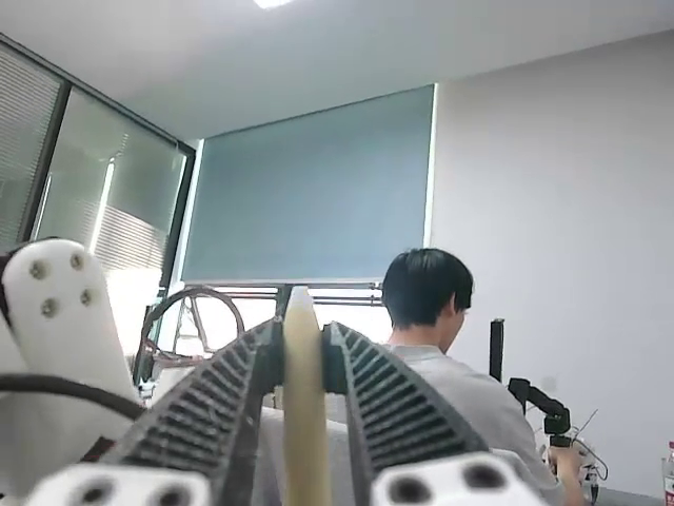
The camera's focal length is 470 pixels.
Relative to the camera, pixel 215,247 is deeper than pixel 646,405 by 1.62 meters.
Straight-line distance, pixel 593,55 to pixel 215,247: 2.67 meters.
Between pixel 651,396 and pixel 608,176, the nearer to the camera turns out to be pixel 651,396.
